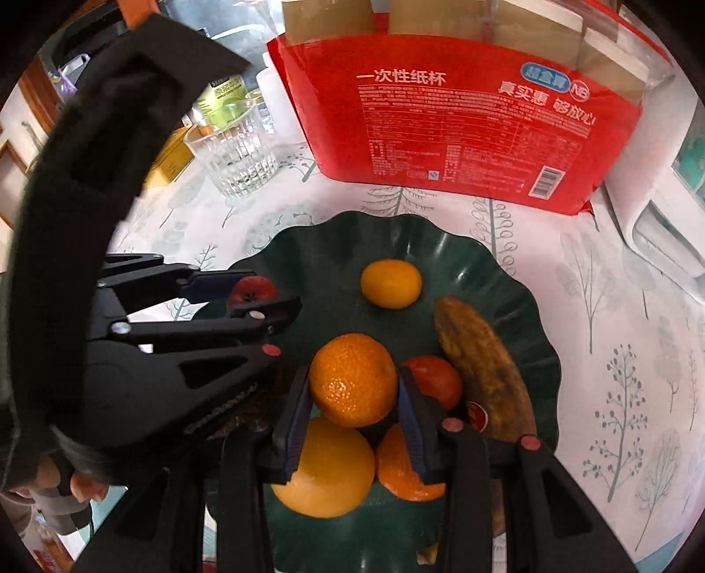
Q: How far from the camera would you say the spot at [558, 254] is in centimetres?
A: 17.9
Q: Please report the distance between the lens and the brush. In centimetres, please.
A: not visible
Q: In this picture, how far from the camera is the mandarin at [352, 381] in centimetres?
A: 10.1
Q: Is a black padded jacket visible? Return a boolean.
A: false
